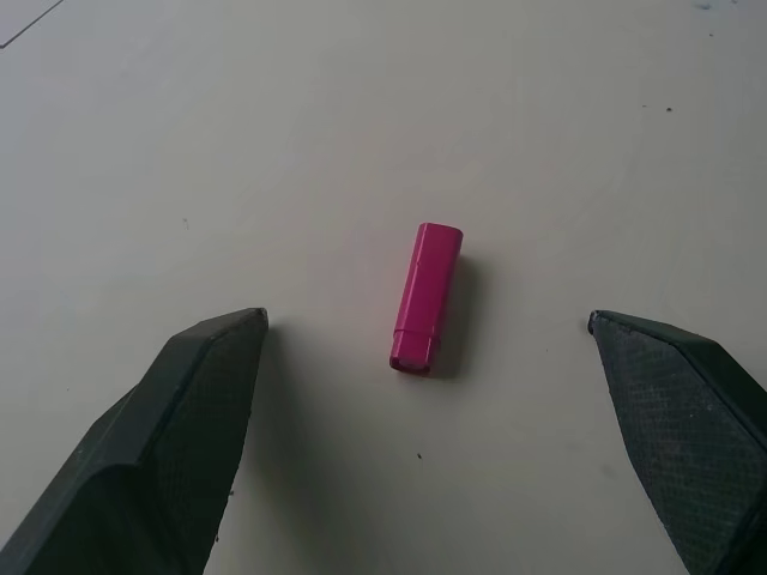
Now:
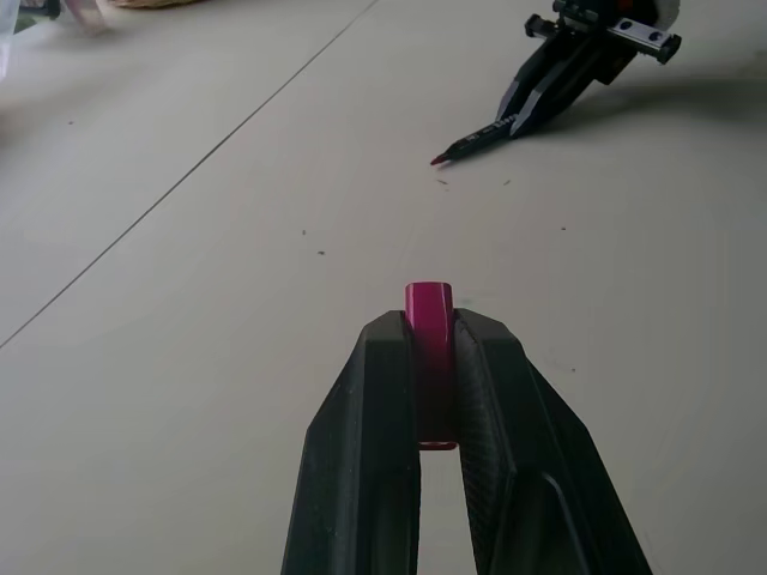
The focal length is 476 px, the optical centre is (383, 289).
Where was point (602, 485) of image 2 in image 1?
on the gripper
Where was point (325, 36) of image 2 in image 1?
out of view
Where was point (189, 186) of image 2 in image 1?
out of view
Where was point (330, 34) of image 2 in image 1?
out of view
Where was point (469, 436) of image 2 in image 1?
on the gripper
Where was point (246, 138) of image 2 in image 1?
out of view
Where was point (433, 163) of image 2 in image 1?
out of view
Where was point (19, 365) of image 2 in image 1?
[48, 27]
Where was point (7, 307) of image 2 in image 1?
out of view
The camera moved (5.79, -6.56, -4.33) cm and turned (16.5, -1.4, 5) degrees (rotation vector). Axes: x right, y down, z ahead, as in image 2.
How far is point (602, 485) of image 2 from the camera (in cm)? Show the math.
Same point in image 1: it moves with the camera, so can't triangulate
Depth ~ 6.0 cm
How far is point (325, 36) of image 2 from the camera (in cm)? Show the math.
Same point in image 1: out of view, so can't triangulate
Depth ~ 46.6 cm
